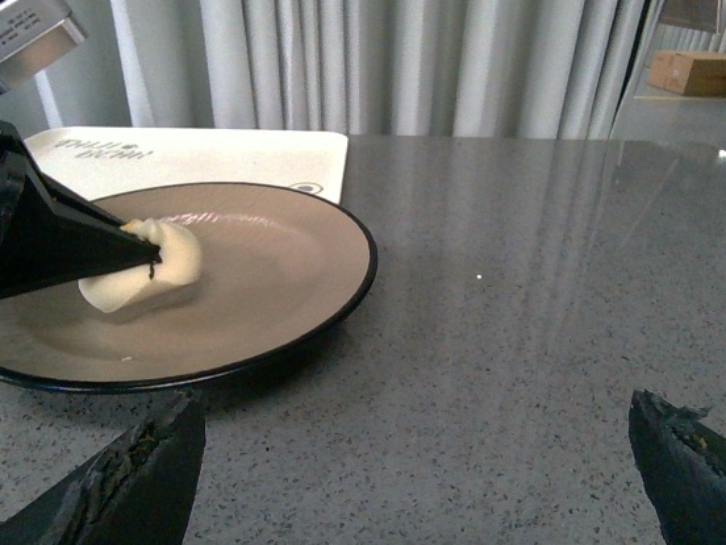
> Looking at this photo, what's the depth of the tray near (246, 158), in millimetres? Number only.
613
> From the camera's viewpoint, is the spot at pixel (388, 298) closer in than the spot at pixel (522, 95)? (Y/N)
Y
> Along the viewing direction, how far away is the spot at pixel (172, 61), in millimetres? Number only.
695
> The spot at pixel (358, 494) or the spot at pixel (489, 403): which one is farther away from the camera?
spot at pixel (489, 403)
> What is the distance between the camera and the spot at pixel (518, 464), in millimetres? Number only.
229
> What depth does the camera see the spot at pixel (626, 105) at, in millimetres? Number only.
722
> What's the spatial distance between the tray near (246, 158) and the spot at pixel (518, 464), in millimetres? Number only.
486
